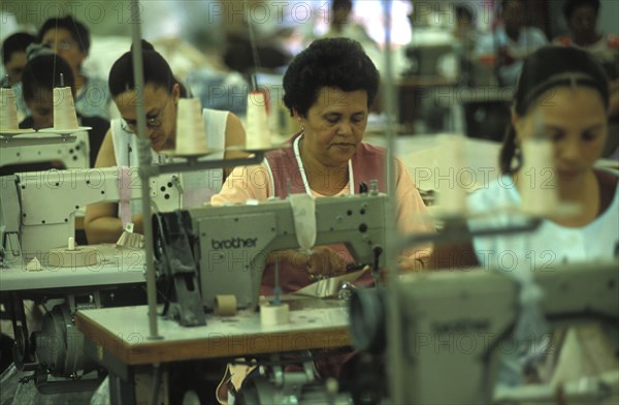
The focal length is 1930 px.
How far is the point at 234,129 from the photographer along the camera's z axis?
25.2ft

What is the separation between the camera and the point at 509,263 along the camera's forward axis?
4117 mm

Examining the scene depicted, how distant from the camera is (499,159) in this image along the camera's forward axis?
4.69 meters

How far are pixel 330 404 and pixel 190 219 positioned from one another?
857 millimetres

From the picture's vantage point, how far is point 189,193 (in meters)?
7.26

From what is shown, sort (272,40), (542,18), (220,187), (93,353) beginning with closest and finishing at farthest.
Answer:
(93,353) < (220,187) < (542,18) < (272,40)

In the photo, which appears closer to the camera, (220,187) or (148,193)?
(148,193)

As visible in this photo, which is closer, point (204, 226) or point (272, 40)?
point (204, 226)

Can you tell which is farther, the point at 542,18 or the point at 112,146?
the point at 542,18

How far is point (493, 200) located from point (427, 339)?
78 centimetres

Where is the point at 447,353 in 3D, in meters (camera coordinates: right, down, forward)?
(0.27, 0.30, 3.82)

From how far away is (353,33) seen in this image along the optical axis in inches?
732

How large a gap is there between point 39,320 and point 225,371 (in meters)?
3.04

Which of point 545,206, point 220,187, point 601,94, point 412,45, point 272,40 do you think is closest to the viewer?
point 545,206

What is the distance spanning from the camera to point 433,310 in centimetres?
374

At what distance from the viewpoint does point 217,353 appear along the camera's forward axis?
467cm

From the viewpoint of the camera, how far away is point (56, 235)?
6.69 metres

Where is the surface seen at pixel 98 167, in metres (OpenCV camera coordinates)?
(-0.78, -0.13, 7.10)

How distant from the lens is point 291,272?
5833 mm

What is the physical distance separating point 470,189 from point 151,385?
3.11m

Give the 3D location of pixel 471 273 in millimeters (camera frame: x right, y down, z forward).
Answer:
(328, 143, 3908)

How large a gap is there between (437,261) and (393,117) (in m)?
1.35

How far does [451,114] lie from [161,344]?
13.6 m
